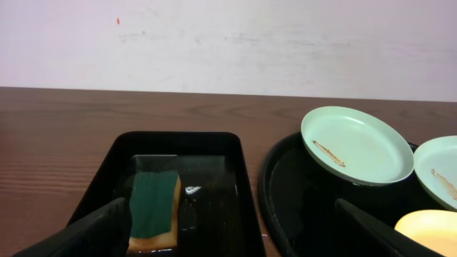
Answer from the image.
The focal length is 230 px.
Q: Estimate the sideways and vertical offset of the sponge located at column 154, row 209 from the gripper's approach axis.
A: Left: 0.08 meters / down: 0.12 meters
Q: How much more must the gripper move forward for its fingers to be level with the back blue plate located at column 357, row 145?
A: 0.29 meters
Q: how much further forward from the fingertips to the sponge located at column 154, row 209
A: 0.12 meters
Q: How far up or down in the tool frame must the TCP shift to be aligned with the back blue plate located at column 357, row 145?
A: Down: 0.14 meters
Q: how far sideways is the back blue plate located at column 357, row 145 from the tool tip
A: Right: 0.23 meters
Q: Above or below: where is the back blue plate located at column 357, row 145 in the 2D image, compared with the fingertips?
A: Above
